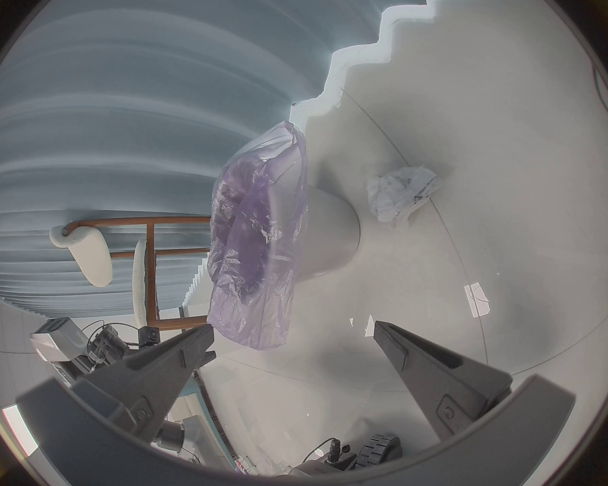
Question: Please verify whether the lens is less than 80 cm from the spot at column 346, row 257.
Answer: Yes

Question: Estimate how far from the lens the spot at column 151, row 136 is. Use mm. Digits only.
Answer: 332

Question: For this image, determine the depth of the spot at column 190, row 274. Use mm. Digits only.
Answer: 1311

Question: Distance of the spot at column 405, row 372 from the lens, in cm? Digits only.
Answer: 6.2

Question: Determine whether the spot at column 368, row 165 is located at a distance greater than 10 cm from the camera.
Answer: Yes

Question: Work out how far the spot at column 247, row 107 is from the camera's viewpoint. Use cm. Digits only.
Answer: 36.1

